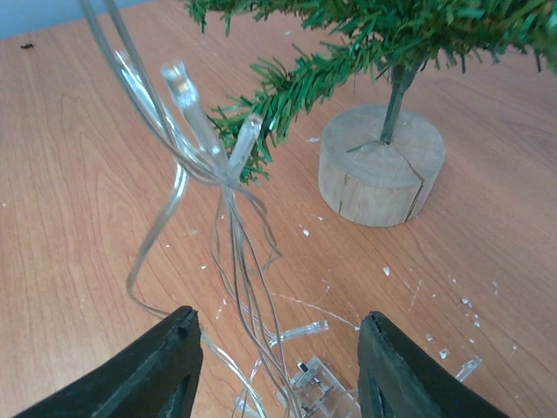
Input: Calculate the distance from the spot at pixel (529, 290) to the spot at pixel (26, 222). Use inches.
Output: 15.8
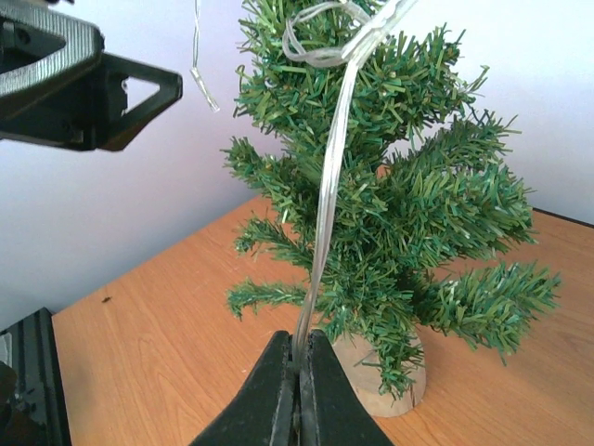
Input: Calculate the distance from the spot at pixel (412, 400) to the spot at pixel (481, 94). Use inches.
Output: 18.0
